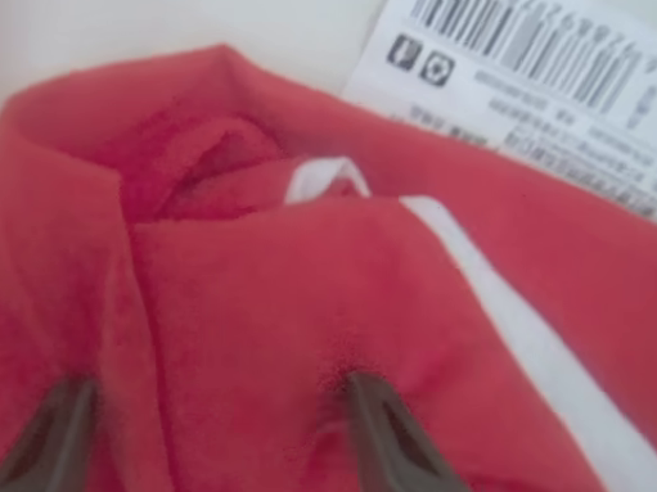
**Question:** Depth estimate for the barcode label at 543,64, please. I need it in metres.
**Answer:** 0.158m.

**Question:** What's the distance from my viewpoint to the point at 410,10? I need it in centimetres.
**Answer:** I'd estimate 15.3cm.

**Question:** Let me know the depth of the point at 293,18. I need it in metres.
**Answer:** Somewhere near 0.151m.

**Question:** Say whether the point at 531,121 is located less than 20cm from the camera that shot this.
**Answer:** yes

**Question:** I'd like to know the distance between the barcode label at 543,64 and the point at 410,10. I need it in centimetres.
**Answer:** My estimate is 3.3cm.

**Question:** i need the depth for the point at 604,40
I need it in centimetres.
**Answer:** About 15.7cm from the camera.

